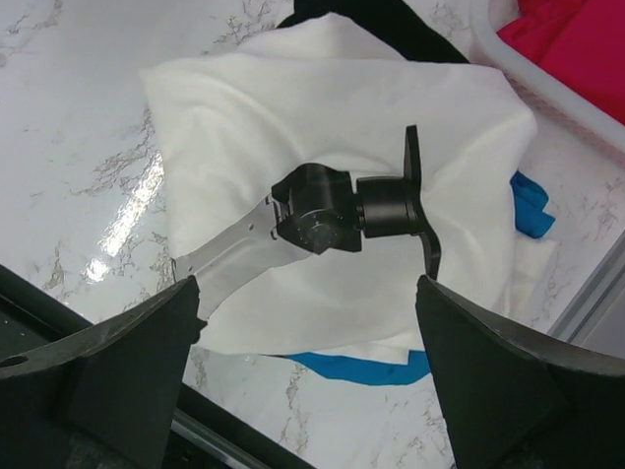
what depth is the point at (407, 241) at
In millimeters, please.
255
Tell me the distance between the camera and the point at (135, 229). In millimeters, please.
376
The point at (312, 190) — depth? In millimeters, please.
242
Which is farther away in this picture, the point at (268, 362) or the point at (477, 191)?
point at (268, 362)
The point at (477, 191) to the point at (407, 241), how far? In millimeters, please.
54
